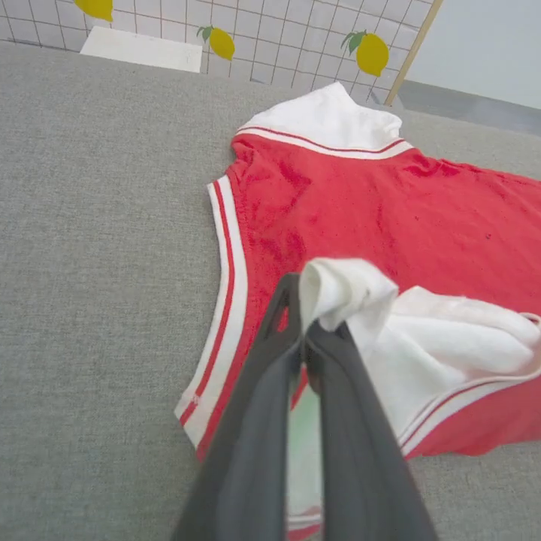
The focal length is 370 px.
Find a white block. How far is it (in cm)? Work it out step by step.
Position in the image: (140, 49)
Endpoints: (86, 39), (201, 59)
Span in pixels = sqrt((201 - 86)^2 + (59 - 39)^2) = 117 px
Real span: about 22.4 cm
Distance = focal length * real span / span in pixels = 370 * 22.4 / 117 = 70.8 cm
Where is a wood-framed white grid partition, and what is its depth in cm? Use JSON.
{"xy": [290, 30], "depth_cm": 77.7}
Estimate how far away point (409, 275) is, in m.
0.249
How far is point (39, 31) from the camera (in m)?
0.732
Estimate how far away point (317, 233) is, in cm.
24.9
